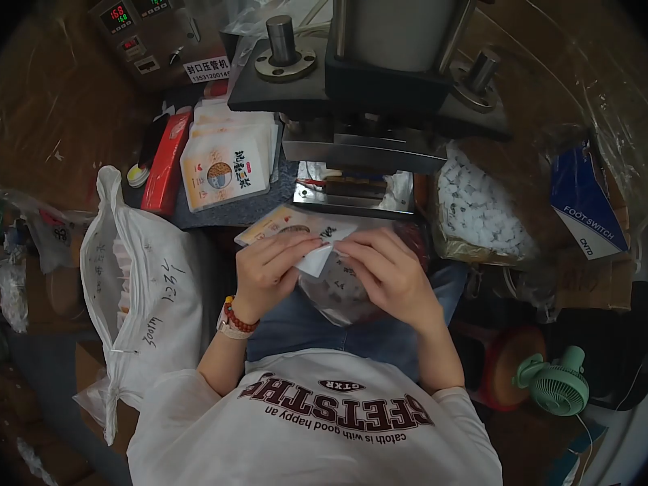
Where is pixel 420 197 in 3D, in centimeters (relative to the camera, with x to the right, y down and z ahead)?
(17.9, -8.6, 43.4)

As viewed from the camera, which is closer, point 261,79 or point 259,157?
point 261,79

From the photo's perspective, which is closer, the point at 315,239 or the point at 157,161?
the point at 315,239

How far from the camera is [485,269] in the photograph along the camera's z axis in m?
1.02

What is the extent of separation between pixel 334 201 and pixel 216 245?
0.37 m

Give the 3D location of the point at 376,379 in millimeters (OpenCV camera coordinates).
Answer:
(73, 191, 305)

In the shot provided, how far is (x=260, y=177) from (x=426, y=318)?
1.157 feet

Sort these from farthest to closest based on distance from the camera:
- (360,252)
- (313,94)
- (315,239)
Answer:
(315,239)
(360,252)
(313,94)

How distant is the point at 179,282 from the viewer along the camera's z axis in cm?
39.5

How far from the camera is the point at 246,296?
28.6 cm

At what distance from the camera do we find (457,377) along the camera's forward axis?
0.30m

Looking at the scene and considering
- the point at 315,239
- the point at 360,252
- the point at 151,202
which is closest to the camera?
the point at 360,252

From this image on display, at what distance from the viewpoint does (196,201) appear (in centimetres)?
42.9

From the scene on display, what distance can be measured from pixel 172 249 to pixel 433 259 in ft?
2.01

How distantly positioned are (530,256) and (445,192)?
0.671 feet

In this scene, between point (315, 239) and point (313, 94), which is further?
point (315, 239)

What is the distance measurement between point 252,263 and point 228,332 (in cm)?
11.0

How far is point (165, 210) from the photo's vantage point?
399 millimetres

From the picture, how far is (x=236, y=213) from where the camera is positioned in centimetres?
43.6

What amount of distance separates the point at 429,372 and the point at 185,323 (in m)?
0.43

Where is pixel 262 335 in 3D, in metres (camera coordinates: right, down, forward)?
(-0.132, 0.198, 0.496)

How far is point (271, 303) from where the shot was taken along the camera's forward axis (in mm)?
292

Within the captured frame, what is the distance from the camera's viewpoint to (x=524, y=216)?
1.020 ft
